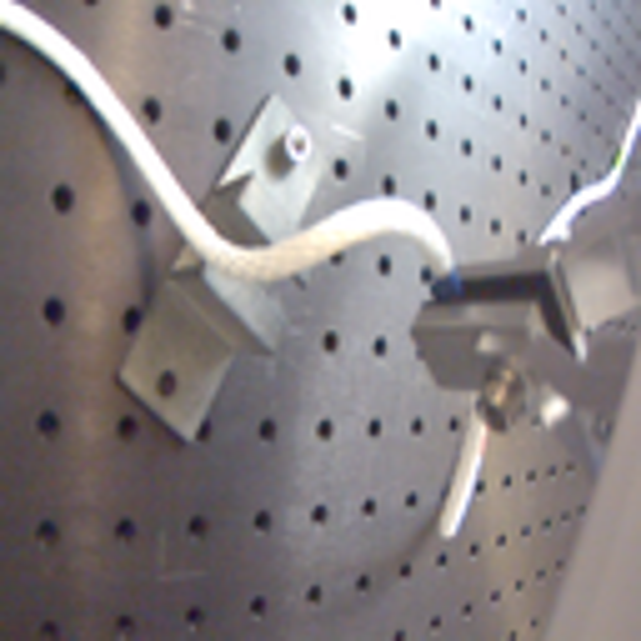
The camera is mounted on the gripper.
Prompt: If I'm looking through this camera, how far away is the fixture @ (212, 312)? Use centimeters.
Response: 14.7 centimetres

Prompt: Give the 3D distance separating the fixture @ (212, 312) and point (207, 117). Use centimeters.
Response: 4.8 centimetres

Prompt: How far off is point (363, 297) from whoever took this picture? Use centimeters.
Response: 19.7 centimetres

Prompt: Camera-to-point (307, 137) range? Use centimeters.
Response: 17.1 centimetres

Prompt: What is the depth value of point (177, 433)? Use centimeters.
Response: 15.3 centimetres

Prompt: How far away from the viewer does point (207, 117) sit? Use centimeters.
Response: 15.8 centimetres

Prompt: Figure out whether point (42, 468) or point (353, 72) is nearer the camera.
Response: point (42, 468)

